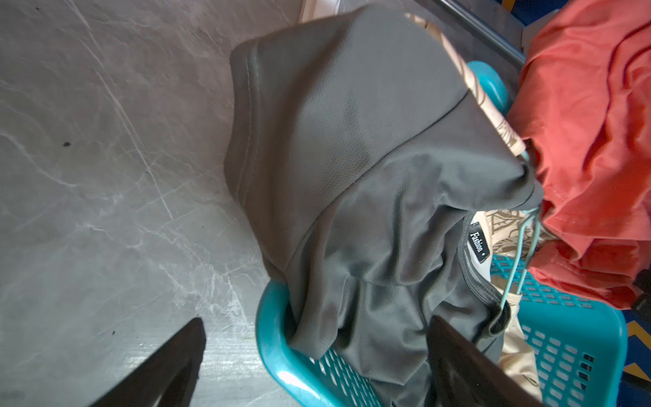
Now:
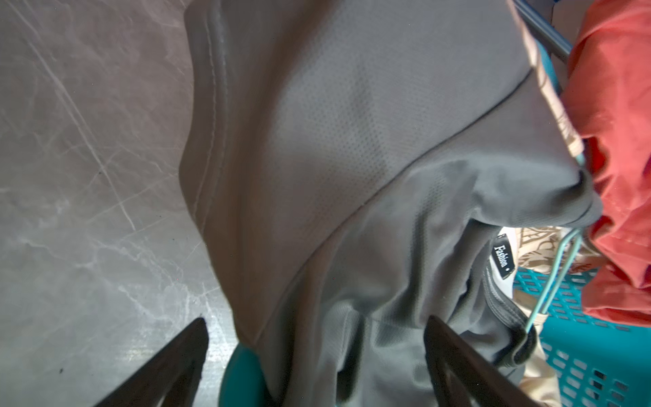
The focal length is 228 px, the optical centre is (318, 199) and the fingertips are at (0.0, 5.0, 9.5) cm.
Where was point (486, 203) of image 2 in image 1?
[452, 190]
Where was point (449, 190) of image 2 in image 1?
[418, 177]
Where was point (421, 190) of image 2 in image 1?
[397, 175]
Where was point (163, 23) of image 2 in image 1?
[195, 54]
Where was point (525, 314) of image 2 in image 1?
[500, 294]
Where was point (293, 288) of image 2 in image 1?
[308, 237]
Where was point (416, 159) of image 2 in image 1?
[389, 152]
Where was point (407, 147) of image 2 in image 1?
[383, 144]
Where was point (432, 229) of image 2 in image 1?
[407, 206]
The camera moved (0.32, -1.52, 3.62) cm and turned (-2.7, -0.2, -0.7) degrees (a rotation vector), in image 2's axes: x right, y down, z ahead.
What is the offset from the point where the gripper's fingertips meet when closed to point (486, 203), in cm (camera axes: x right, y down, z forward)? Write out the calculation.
Match in image 1: (452, 190)
Lens distortion: small
Corrected for the turn = (452, 190) rotated by (2.7, 0.2, 0.7) degrees = (454, 181)
Parallax in x = 454 - 486 = -32 px
Pixels from centre = 454 - 318 = 136 px
Depth = (focal length · move right - pixels from centre · move ahead) / parallax = (228 · 0.32 - 136 · 3.62) / (-32) = (72.96 - 492.32) / (-32) = -419.36 / (-32) = 13.1 cm
Right of the camera = (x - centre x) · depth / focal length = (486 - 318) · 13.1 / 228 = 9.7 cm
Down from the camera = (y - centre y) · depth / focal length = (203 - 199) · 13.1 / 228 = 0.2 cm
Offset = (right, down, depth) - fingertips = (9.7, 0.2, 13.1) - (0.0, 5.0, 9.5) = (9.7, -4.8, 3.6) cm
Would the fingertips close on that exact spot? no
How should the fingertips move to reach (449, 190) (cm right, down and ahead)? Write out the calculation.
Match in image 1: (418, 177)
Lens distortion: small
Corrected for the turn = (418, 177) rotated by (2.7, 0.2, 0.7) degrees = (420, 167)
Parallax in x = 420 - 449 = -29 px
Pixels from centre = 420 - 318 = 102 px
Depth = (focal length · move right - pixels from centre · move ahead) / parallax = (228 · 0.32 - 102 · 3.62) / (-29) = (72.96 - 369.24) / (-29) = -296.28 / (-29) = 10.2 cm
Right of the camera = (x - centre x) · depth / focal length = (449 - 318) · 10.2 / 228 = 5.9 cm
Down from the camera = (y - centre y) · depth / focal length = (190 - 199) · 10.2 / 228 = -0.4 cm
Offset = (right, down, depth) - fingertips = (5.9, -0.4, 10.2) - (0.0, 5.0, 9.5) = (5.9, -5.4, 0.7) cm
Would the fingertips close on that exact spot? no
